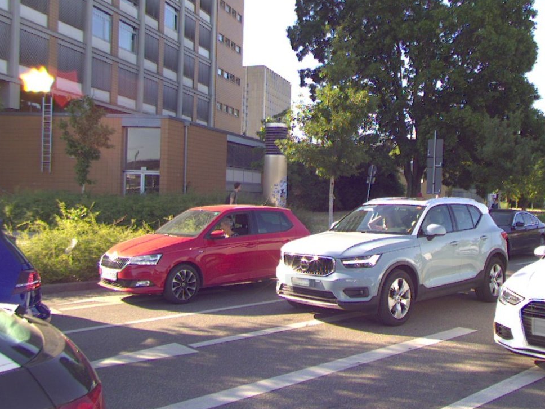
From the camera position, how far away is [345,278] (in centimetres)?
684

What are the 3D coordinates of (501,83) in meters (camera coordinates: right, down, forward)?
(13.74, -6.97, 33.37)

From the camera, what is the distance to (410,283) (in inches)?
285

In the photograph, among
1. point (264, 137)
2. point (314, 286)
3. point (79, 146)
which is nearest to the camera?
point (314, 286)

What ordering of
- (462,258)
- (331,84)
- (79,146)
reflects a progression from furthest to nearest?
(79,146)
(331,84)
(462,258)

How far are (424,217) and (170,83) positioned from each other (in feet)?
151

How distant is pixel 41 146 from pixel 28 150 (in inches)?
38.5

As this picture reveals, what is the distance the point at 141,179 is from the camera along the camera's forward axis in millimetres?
27876

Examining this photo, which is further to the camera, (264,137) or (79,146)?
(264,137)

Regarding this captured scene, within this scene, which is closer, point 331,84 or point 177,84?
point 331,84

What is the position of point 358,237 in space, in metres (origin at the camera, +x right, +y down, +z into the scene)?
(1.12, 0.41, 7.25)

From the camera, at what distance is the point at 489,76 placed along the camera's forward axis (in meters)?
32.1

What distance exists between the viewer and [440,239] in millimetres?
7765

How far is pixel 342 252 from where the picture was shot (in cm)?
691

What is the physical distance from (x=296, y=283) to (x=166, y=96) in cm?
4561

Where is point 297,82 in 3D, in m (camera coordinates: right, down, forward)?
(0.68, -3.16, 15.04)

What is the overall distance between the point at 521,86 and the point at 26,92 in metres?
30.6

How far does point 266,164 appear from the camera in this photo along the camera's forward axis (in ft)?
74.0

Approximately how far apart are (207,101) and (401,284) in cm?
5337

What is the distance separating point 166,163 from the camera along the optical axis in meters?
27.3

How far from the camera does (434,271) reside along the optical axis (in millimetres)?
7684

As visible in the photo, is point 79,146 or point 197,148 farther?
point 197,148

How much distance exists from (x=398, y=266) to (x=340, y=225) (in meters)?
1.61
